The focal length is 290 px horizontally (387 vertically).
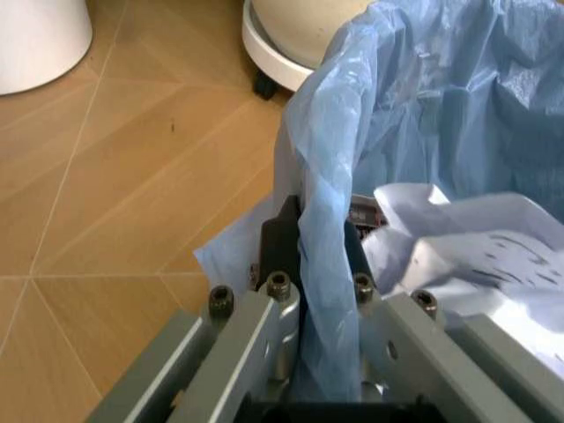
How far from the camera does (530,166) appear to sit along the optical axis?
0.181 m

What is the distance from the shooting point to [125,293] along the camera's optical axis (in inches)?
18.56

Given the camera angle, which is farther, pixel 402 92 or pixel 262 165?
pixel 262 165

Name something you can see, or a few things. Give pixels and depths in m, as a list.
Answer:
- light-blue bag [424,89]: 0.177 m

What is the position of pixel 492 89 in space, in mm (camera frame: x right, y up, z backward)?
(127, 55, -171)

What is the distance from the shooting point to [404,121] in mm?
187

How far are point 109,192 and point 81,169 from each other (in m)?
0.076

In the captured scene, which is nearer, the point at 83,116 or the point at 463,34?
the point at 463,34

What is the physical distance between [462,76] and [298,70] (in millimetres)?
502

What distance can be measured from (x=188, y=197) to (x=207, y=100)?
0.755 feet

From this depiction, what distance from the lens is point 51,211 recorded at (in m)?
0.518

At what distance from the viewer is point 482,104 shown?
0.575 ft

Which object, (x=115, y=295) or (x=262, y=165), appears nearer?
(x=115, y=295)

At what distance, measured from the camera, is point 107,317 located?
451 mm

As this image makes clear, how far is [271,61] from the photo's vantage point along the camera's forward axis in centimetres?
65.3

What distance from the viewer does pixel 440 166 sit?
0.196 meters

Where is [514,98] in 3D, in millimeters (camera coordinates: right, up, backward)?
(139, 51, -168)

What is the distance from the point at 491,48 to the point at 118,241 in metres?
0.550
